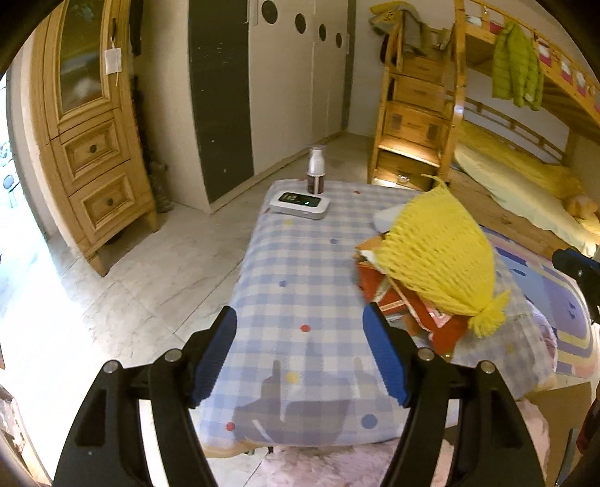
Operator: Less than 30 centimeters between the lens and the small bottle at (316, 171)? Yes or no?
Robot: No.
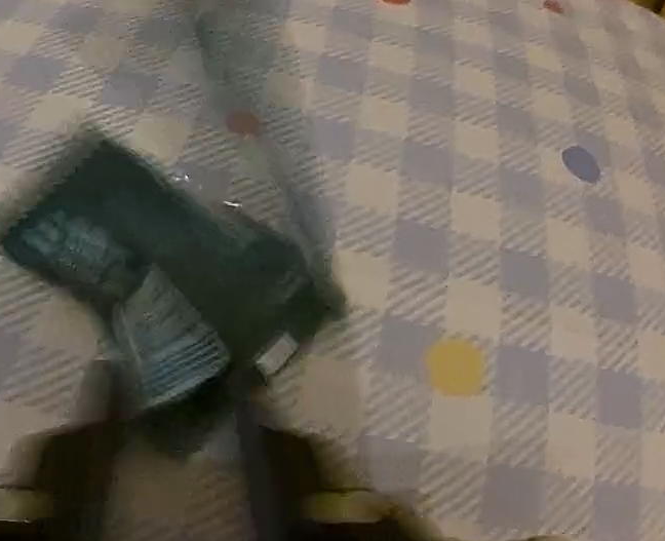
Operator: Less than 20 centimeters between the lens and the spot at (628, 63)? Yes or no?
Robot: No.
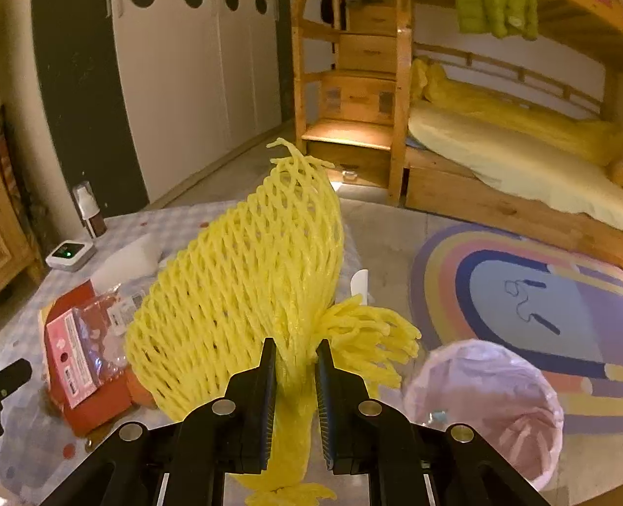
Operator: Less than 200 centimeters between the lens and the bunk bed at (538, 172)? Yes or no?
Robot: Yes.
